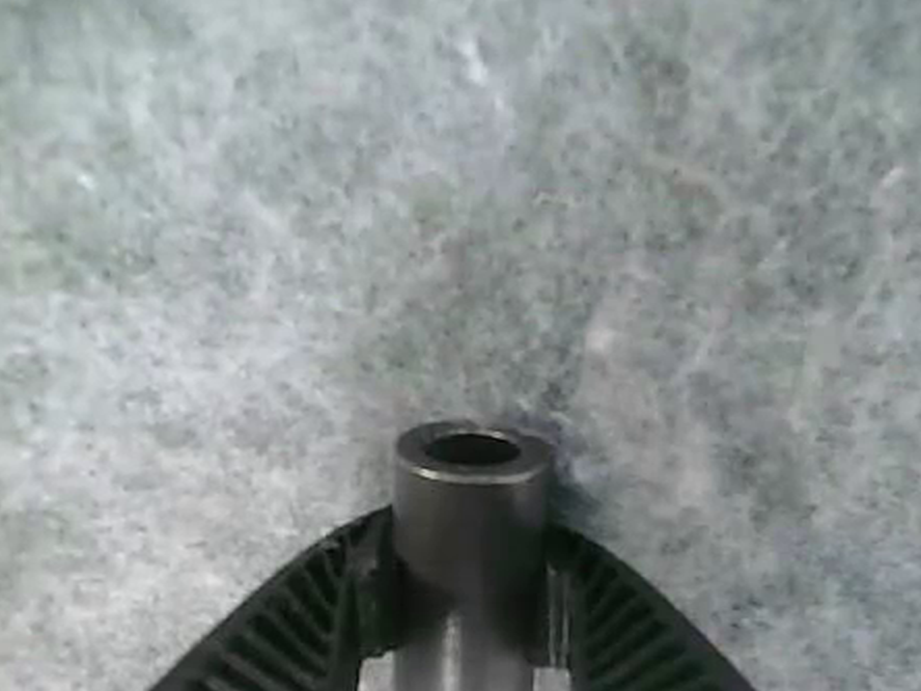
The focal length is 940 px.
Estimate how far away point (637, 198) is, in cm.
11.1
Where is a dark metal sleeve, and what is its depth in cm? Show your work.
Pixel: (469, 486)
Endpoints: (400, 573), (540, 581)
Apparent size = sqrt((540 - 400)^2 + (581 - 573)^2) = 140 px
True size: about 1.7 cm
Distance = focal length * true size / apparent size = 940 * 1.7 / 140 = 11.4 cm
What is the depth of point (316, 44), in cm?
10.8
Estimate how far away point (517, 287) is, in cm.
11.5
